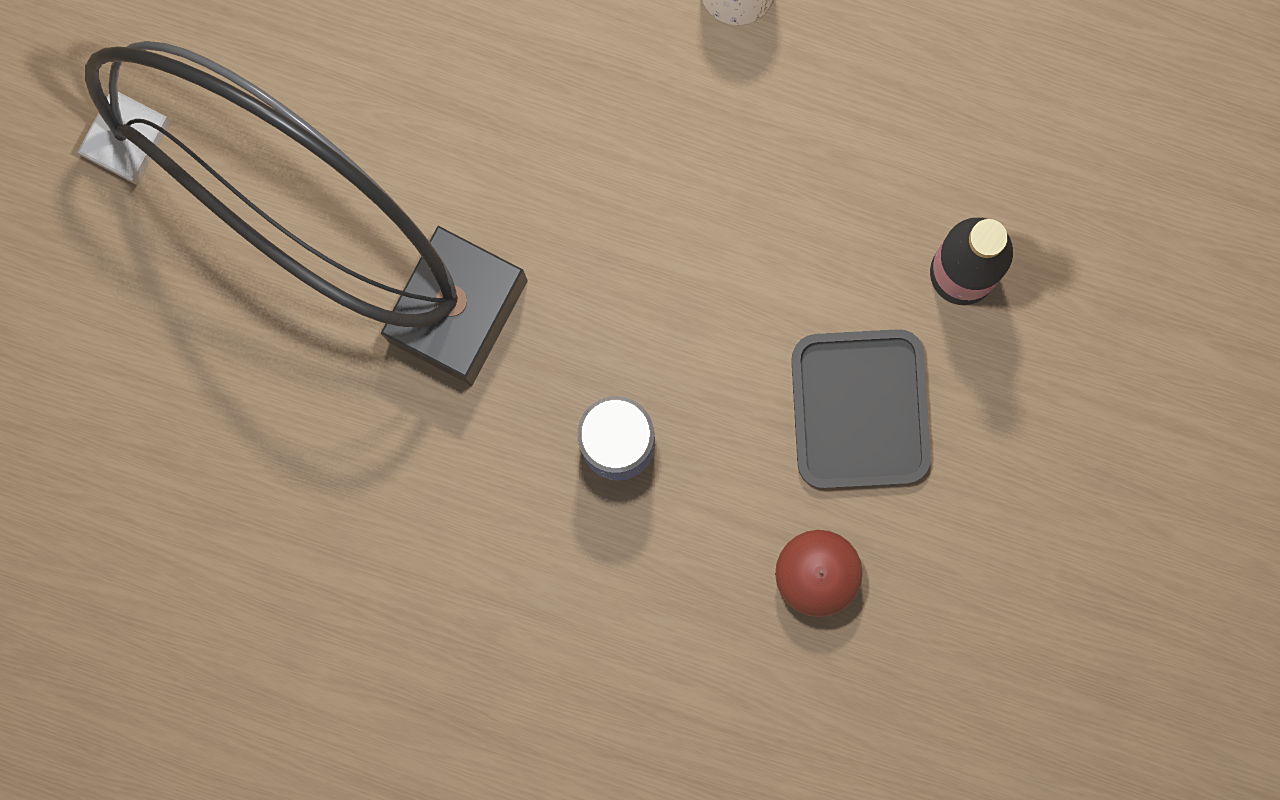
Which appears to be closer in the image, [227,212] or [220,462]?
[227,212]

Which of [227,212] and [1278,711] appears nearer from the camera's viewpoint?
[227,212]

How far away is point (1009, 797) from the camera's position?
2.729 meters

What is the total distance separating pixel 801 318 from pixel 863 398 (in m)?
0.091

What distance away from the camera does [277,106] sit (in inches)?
99.34

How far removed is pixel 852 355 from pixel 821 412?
2.30 inches

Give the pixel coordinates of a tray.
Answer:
(860, 409)

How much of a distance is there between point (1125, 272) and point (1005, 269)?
191 millimetres

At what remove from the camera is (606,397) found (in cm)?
264.4

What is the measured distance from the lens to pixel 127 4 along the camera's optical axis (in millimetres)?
2798

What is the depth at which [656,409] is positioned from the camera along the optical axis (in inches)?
108.71

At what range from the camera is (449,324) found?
8.809 feet

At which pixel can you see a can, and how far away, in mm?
[616, 437], 2637 mm

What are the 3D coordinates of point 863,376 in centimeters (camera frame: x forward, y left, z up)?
(275.8, -20.0, 2.1)

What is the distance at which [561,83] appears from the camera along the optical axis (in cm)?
278.7

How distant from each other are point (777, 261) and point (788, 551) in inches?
10.56

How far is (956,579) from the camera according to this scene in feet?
9.007

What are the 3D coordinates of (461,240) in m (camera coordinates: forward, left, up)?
(2.691, 0.156, 0.139)
